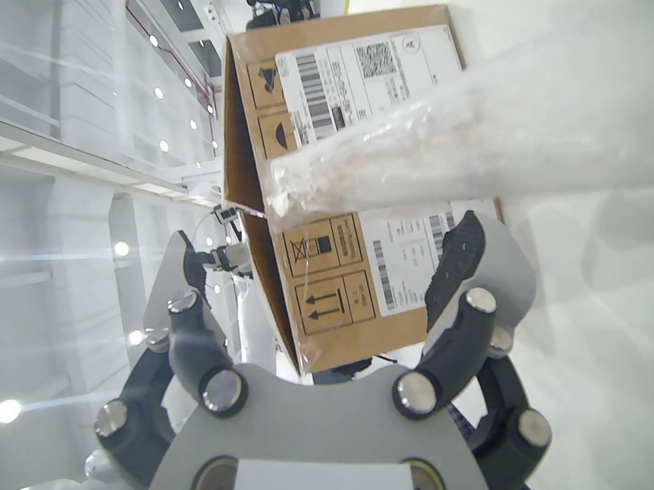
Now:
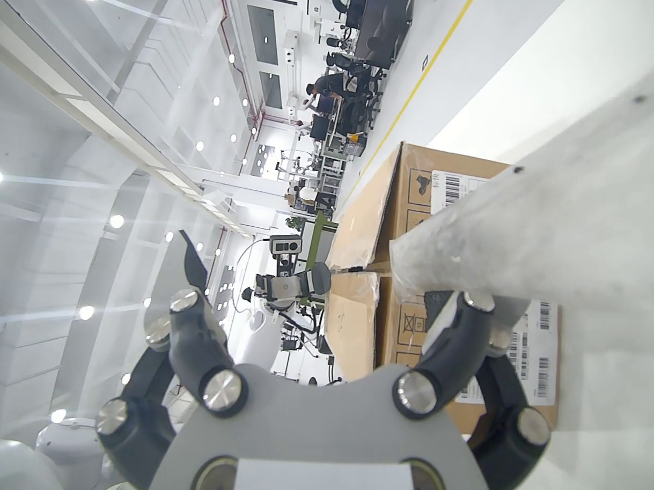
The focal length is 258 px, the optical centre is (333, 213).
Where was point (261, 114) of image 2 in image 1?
[210, 88]
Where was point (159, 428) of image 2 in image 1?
on the gripper
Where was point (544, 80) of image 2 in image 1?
out of view
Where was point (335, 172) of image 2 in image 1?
hidden
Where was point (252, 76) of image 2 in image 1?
[184, 51]
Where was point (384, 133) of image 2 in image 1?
hidden
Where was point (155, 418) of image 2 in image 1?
on the gripper
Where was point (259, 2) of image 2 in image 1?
out of view
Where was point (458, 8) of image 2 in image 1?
out of view
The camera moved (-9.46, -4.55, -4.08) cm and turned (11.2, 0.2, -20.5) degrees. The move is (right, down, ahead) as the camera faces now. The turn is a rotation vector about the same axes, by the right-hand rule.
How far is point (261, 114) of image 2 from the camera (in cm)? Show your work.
Match in image 1: (210, 88)
Lens distortion: small
Corrected for the turn = (210, 88) rotated by (-11.2, -0.2, 20.5) degrees = (258, 113)
Parallax in x = 258 - 261 = -3 px, too small to triangulate
Depth by eye ~ 661.6 cm
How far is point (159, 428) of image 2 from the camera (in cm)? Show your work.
Match in image 1: it moves with the camera, so can't triangulate
Depth by eye ~ 6.1 cm
